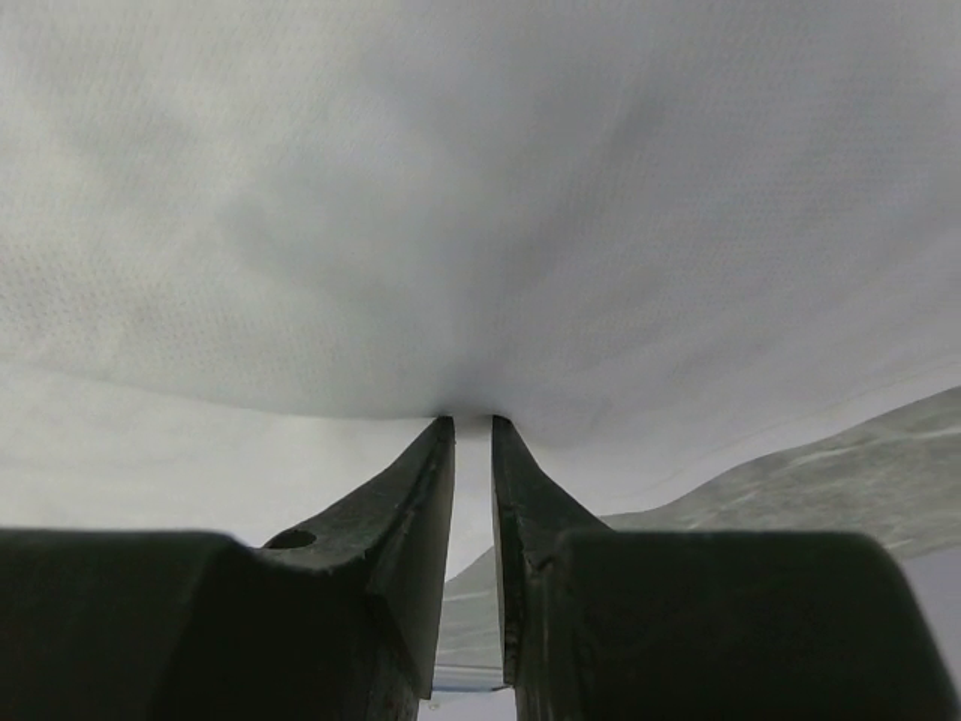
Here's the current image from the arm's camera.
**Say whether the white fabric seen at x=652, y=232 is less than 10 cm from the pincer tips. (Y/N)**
Y.

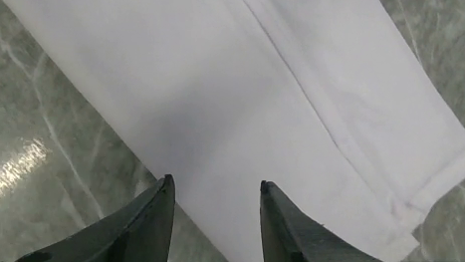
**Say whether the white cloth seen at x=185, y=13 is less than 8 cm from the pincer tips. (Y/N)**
N.

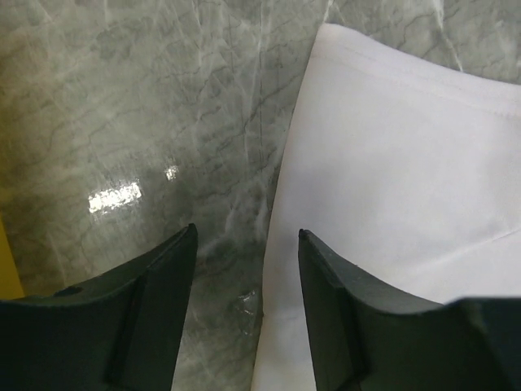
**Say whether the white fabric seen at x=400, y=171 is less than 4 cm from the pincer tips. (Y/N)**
N.

